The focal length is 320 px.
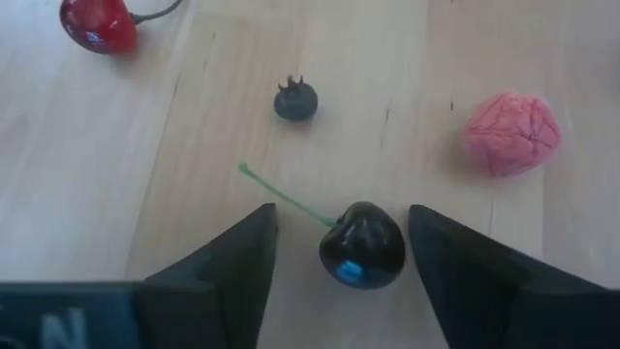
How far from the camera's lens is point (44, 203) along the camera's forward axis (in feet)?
0.362

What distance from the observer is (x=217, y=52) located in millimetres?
123

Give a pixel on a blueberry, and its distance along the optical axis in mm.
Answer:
(294, 101), 106 mm

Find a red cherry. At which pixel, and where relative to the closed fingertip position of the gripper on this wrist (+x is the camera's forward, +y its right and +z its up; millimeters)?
(97,21), offset (-2, -84, 71)

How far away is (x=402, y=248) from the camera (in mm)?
89

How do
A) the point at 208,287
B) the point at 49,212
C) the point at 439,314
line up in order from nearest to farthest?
the point at 208,287 → the point at 439,314 → the point at 49,212

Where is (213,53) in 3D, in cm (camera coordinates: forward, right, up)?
(12.3, -3.8, 4.7)

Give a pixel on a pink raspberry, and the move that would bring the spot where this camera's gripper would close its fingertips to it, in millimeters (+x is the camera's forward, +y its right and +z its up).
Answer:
[511,133], offset (-13, 51, 31)

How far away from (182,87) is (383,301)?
0.346 ft

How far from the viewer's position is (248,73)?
12.1cm

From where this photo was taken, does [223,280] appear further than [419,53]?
No

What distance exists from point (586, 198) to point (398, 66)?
0.081 meters

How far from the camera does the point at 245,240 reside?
80mm

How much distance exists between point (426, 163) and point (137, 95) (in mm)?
111

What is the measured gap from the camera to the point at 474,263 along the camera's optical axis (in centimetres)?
6.9

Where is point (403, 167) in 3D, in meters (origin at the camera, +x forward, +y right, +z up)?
(0.113, 0.033, 0.003)

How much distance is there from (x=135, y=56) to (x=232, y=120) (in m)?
0.048

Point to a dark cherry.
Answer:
(362, 244)

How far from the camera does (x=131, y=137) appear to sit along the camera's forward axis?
116mm

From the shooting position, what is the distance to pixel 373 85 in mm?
120
